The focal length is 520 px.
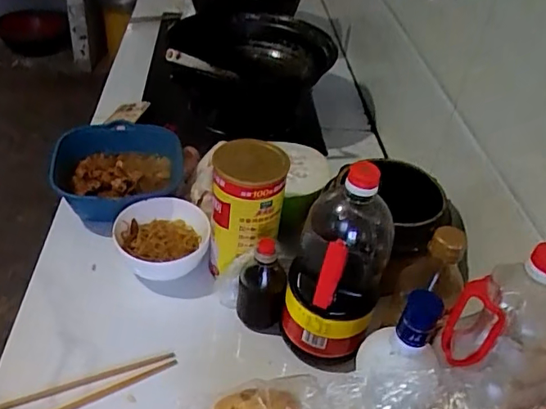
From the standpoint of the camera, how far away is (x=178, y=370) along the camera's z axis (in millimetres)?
663

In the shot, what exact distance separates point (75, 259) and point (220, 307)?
0.761 feet

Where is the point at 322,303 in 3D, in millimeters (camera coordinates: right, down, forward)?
(59, 120, 637)

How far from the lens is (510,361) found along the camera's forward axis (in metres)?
0.524

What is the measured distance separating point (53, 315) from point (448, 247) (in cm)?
50.7

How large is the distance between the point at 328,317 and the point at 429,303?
0.521ft

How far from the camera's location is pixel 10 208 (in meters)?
1.713

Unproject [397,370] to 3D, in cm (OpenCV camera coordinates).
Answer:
(12.1, 16.3, 52.0)

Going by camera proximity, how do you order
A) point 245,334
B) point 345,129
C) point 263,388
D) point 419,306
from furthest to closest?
point 345,129
point 245,334
point 263,388
point 419,306

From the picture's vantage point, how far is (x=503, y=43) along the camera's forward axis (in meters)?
0.785

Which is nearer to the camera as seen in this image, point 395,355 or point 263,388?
point 395,355

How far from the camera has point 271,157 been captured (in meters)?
0.717

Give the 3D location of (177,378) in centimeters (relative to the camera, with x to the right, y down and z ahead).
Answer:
(-11.9, 21.6, 64.6)

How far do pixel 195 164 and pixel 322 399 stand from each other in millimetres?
541

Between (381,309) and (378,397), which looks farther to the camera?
(381,309)

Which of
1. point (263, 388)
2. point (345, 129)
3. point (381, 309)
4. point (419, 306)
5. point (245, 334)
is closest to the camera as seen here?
point (419, 306)

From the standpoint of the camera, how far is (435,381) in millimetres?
489

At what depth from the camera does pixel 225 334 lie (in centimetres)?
72.1

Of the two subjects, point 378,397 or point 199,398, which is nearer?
point 378,397

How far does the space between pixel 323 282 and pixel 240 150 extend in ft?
0.740

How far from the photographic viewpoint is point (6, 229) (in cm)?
166.5

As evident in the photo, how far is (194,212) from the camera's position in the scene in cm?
81.5

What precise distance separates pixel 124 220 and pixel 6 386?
283mm
